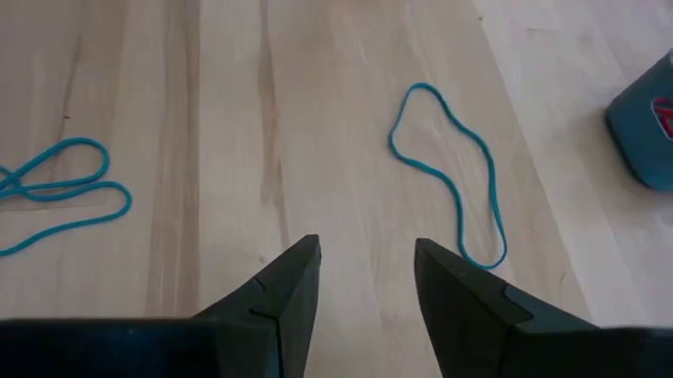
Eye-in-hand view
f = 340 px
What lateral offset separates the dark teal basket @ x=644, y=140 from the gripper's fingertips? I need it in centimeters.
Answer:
right: 22.2 centimetres
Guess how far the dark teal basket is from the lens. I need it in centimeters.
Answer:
25.7 centimetres
